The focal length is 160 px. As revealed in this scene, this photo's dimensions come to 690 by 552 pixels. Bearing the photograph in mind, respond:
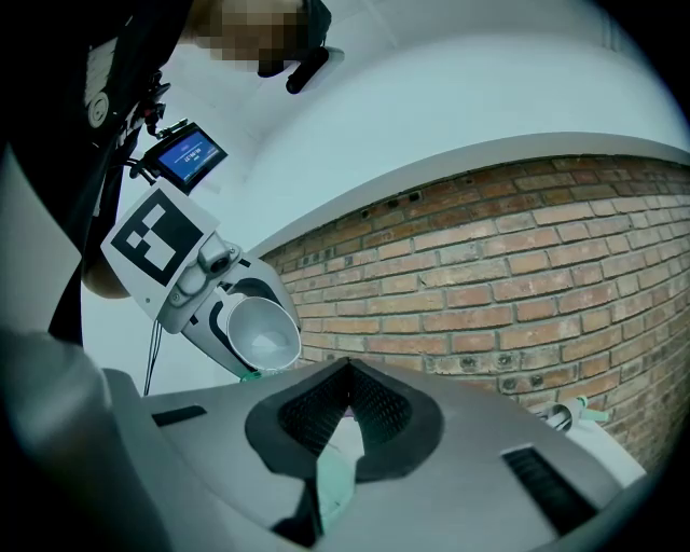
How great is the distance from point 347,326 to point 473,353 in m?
0.391

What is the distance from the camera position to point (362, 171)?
0.469 meters

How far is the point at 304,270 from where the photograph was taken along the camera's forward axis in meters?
0.750

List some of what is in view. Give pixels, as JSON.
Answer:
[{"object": "cup", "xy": [264, 328]}]

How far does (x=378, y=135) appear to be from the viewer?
0.473 meters

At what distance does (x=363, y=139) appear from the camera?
510mm

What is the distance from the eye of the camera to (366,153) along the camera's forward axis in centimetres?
48.4

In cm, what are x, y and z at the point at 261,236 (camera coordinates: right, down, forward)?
(-46.6, -21.7, 78.6)

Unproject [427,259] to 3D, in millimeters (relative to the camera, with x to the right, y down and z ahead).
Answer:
(229, -54, 449)

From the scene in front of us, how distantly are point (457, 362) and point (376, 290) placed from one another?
313mm

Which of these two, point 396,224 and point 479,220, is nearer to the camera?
point 479,220

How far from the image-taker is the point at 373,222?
1.909ft

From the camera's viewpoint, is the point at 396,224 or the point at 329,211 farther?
the point at 329,211

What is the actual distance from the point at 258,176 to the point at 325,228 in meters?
1.003

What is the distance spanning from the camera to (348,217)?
65.9 cm

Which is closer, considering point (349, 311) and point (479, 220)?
point (479, 220)

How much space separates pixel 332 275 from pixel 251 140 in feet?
6.939

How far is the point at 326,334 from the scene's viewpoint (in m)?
0.601
